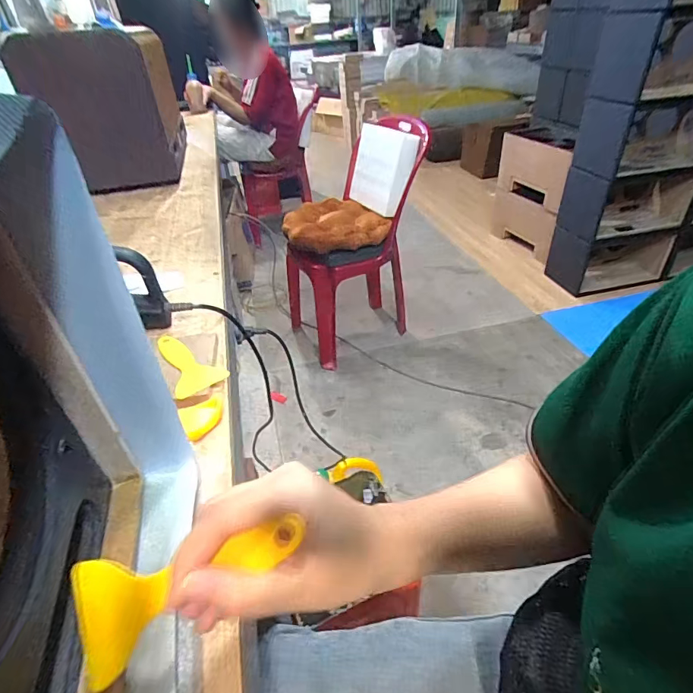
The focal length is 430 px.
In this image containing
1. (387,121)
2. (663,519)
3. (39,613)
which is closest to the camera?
(663,519)

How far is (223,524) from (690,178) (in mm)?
2580

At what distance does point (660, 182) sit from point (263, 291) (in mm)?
1976

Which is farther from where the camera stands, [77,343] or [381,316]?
[381,316]

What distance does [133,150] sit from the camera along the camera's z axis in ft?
3.63

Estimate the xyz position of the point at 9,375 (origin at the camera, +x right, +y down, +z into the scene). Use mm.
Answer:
(-181, 16, 233)

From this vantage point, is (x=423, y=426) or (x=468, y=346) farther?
(x=468, y=346)

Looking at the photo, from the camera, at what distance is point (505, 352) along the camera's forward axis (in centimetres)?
179.0

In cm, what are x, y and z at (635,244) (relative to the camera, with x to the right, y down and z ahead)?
(144.9, -51.3, 214.9)

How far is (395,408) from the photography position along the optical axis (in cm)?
158.9

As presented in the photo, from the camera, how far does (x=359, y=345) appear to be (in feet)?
6.19

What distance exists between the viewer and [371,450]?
143.1cm

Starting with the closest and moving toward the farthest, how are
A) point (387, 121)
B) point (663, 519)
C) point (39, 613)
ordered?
point (663, 519)
point (39, 613)
point (387, 121)

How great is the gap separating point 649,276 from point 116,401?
272.5 centimetres

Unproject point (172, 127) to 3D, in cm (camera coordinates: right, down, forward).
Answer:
(-52.3, -65.9, 130.2)

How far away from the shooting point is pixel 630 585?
20.7cm

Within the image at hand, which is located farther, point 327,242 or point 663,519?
point 327,242

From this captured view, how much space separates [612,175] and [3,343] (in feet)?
7.32

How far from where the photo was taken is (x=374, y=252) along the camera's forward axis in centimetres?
152.2

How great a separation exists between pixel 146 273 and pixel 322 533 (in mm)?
408

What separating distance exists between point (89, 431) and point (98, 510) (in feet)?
0.17

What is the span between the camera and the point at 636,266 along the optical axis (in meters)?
2.24

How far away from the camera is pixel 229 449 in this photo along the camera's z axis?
15.45 inches
